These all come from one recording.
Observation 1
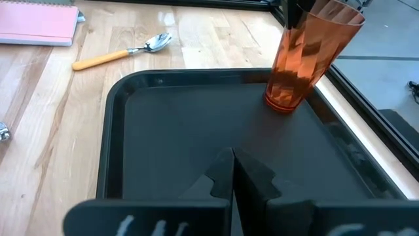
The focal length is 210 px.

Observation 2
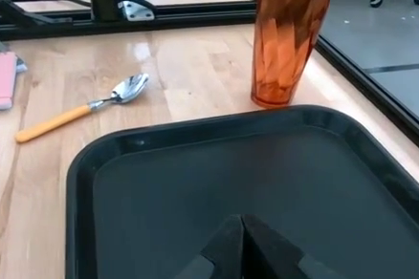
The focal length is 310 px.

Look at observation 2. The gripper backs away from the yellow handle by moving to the right.
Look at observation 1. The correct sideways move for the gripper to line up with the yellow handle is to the left.
